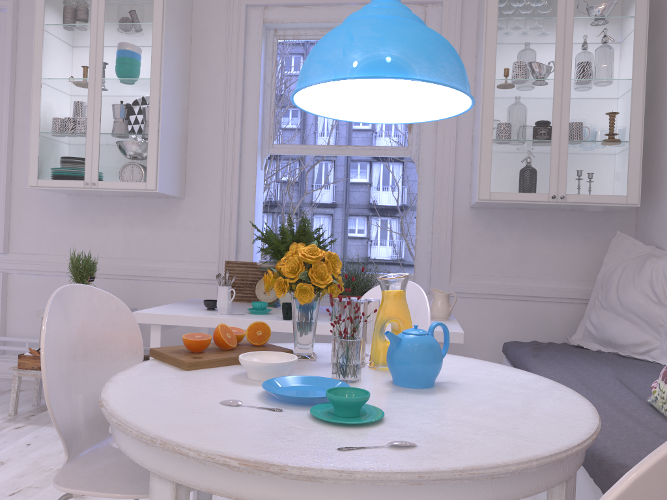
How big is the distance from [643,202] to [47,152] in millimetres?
3453

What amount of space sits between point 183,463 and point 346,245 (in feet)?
19.7

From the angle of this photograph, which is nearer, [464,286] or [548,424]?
[548,424]

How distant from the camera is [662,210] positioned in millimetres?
2993

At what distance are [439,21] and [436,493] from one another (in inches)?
126

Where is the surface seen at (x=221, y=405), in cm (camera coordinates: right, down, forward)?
(-23, 32, 118)

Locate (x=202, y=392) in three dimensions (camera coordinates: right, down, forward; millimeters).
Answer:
(-290, 314, 1274)

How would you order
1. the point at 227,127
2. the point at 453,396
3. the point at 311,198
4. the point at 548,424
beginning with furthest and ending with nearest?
the point at 311,198 → the point at 227,127 → the point at 453,396 → the point at 548,424

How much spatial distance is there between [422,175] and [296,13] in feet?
4.28

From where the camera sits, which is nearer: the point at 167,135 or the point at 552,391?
the point at 552,391

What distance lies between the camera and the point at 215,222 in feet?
12.1

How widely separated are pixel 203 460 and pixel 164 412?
232 millimetres

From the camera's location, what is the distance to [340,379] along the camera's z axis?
1417mm

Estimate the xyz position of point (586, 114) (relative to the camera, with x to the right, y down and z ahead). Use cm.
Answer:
(131, -71, 300)

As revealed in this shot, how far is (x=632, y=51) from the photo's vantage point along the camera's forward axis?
2.97m

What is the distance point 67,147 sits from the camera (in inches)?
134

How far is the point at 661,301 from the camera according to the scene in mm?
2770

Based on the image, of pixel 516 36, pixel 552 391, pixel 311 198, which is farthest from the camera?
pixel 311 198

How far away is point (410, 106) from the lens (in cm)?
203

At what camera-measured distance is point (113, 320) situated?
5.11 ft

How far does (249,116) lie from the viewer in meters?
3.70

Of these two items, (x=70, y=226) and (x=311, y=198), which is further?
(x=311, y=198)

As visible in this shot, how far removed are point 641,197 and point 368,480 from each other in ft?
9.91
